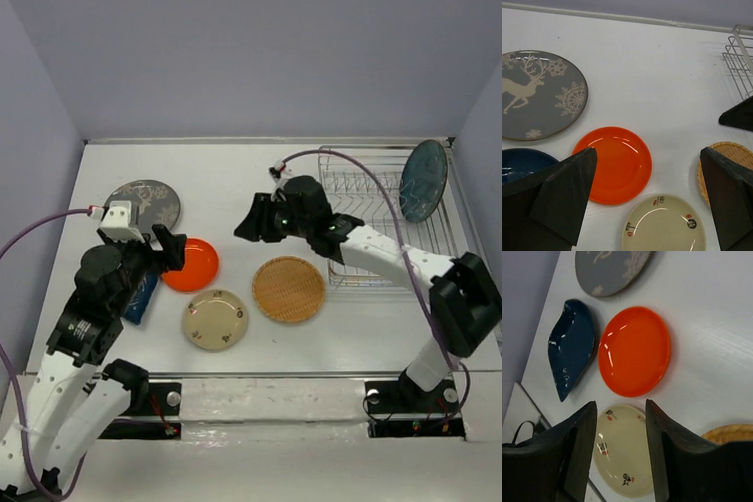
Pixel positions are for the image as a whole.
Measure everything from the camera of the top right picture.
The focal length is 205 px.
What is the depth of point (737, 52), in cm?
67.4
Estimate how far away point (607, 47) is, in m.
0.531
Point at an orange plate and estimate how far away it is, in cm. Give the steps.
Location: (616, 164)
Endpoints: (602, 128), (628, 201)
Apparent size = √((628 - 602)² + (201 - 128)²) = 77 px
Actual size ≈ 14.9 cm
Depth = focal length · actual size / apparent size = 205 · 14.9 / 77 = 39.7 cm
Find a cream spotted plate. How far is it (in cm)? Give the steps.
Location: (663, 225)
Endpoints: (625, 222), (702, 222)
Apparent size = 702 - 625 = 77 px
Actual size ≈ 14.4 cm
Depth = focal length · actual size / apparent size = 205 · 14.4 / 77 = 38.3 cm
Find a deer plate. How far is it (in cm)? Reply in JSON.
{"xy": [530, 94], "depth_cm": 40.8}
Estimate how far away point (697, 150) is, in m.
0.463
